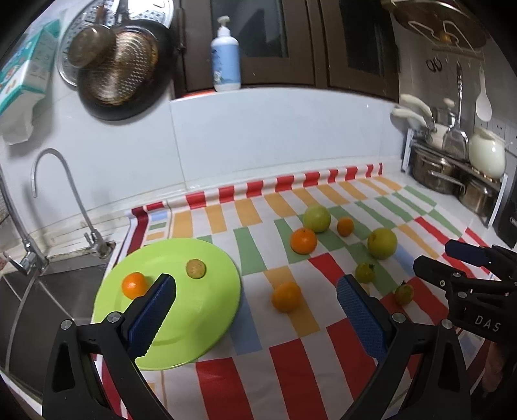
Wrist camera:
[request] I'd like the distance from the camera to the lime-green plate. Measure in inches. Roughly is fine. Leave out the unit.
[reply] 9
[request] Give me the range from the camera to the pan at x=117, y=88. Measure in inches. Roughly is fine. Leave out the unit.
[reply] 9
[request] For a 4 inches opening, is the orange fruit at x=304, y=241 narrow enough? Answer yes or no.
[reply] yes
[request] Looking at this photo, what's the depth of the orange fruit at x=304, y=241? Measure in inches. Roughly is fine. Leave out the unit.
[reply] 11
